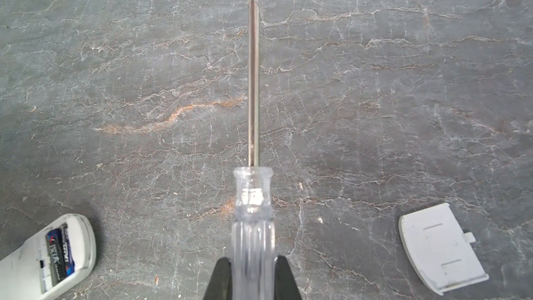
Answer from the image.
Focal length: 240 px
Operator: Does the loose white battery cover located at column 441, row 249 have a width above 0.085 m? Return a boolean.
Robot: False
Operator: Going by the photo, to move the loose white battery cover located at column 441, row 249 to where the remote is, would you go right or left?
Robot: Left.
